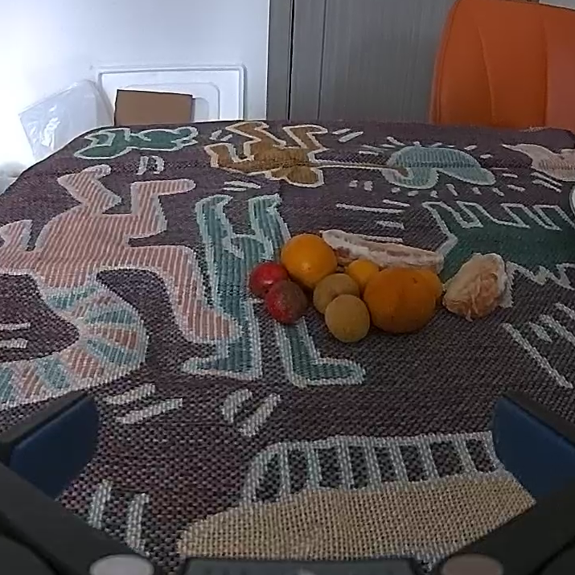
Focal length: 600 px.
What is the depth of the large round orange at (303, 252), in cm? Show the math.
Real span ≈ 3.4 cm
Opposite edges: (292, 236), (323, 278)
Span in the image = √((323 − 292)² + (278 − 236)²) = 52 px
Depth = focal length × real span ÷ span in the image = 600 × 3.4 ÷ 52 = 39.2 cm
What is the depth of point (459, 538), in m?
0.224
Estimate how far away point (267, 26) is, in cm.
172.6
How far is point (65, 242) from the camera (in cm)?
41.6
